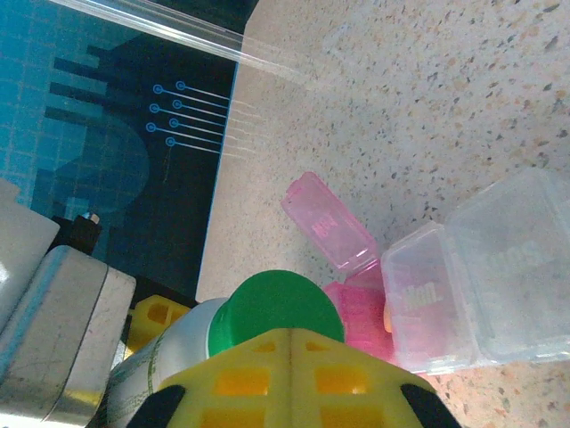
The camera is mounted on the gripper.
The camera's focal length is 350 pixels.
Measured from the camera, the closer of pixel (41, 361) and the small pink-tinted container at (329, 224) is pixel (41, 361).
Pixel (255, 203) has a depth from the camera of 36.9 centimeters.
Between pixel (523, 364) and pixel (147, 139), the one that lies farther from the camera is pixel (147, 139).
Relative to the camera, pixel (69, 133) sits at a depth of 60.9 centimeters.
